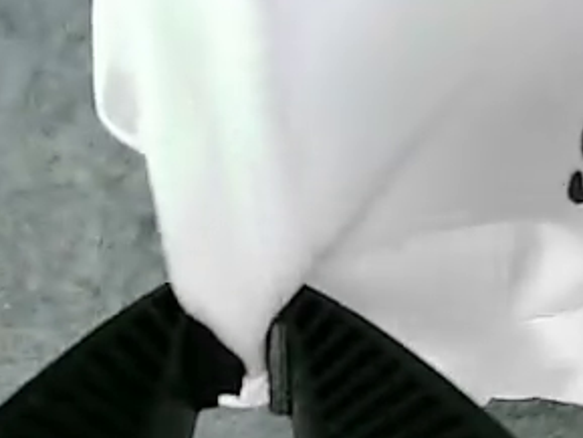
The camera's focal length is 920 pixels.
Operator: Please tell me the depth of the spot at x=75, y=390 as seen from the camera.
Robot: Roughly 10.3 cm from the viewpoint.
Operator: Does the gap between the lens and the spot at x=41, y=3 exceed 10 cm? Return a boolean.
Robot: True
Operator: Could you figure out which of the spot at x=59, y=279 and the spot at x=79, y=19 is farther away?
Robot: That's the spot at x=59, y=279.
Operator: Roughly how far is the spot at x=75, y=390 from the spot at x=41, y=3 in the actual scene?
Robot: It comes to 9.0 cm.
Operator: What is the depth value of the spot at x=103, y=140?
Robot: Depth: 18.4 cm.
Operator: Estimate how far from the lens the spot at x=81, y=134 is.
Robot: The camera is 18.3 cm from the spot at x=81, y=134.
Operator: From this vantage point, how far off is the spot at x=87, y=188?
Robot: Roughly 19.0 cm.
